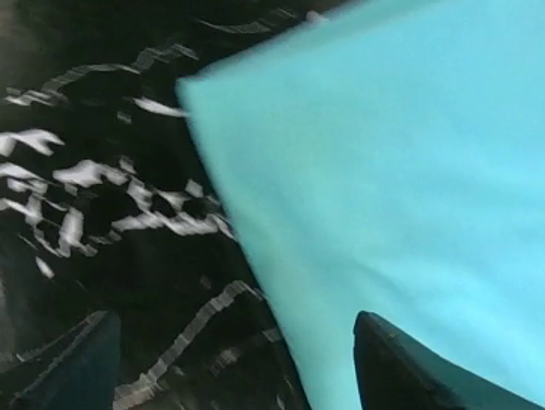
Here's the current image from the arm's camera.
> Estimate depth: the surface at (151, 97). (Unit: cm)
22
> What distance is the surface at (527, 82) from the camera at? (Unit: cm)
25
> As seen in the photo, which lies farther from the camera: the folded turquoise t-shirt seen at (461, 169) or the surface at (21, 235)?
folded turquoise t-shirt seen at (461, 169)
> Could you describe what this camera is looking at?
A smooth piece of turquoise fabric lies on a black surface with white, marble-like streaks. Two dark gripper fingers poke in from the bottom of the view, and the picture is a little blurry.
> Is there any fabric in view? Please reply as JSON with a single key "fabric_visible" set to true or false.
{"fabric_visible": true}
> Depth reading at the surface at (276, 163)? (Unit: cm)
21
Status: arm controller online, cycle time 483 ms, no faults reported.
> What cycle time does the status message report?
483 ms
